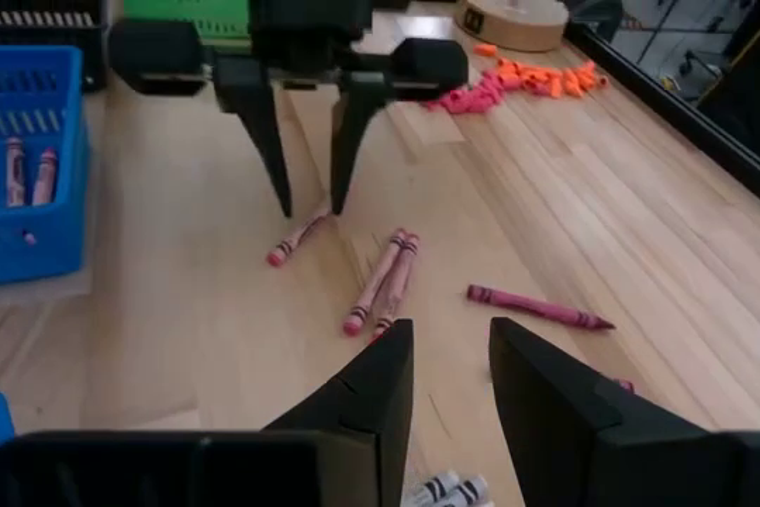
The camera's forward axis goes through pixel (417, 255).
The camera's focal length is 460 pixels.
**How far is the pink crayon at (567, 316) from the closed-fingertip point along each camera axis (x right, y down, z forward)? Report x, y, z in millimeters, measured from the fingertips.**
82, 18, 166

